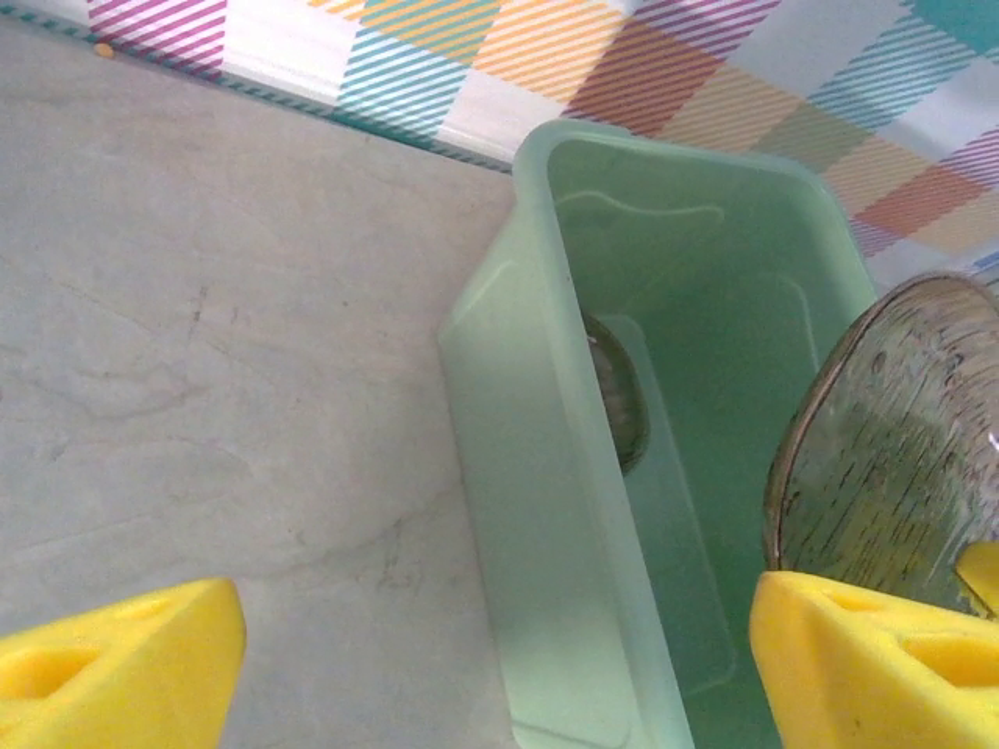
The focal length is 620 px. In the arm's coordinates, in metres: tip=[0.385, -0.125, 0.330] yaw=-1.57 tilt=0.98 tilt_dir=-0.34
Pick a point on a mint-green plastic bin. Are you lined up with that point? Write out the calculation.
Mint-green plastic bin: pixel (720, 264)
Spot straight below the gripper: (247, 651)
Gap right in the image ≈ 0.286 m
Gap up in the image ≈ 0.272 m
Image right, in the arm's axes = (cos(yaw), sin(yaw)) = (cos(-1.57), sin(-1.57)) = (0.001, -1.000)
Image up, in the arm's axes = (-sin(yaw), cos(yaw)) = (1.000, 0.001)
Move = gap right · image right + gap up · image up = 0.286 · (0.001, -1.000) + 0.272 · (1.000, 0.001) = (0.272, -0.286) m
Target = tip + move = (0.385, -0.125) + (0.272, -0.286) = (0.657, -0.411) m
Length of the move = √(0.272² + (-0.286)²) = 0.395 m
Lined up (within 0.02 m)? 0.395 ≥ 0.02, so no
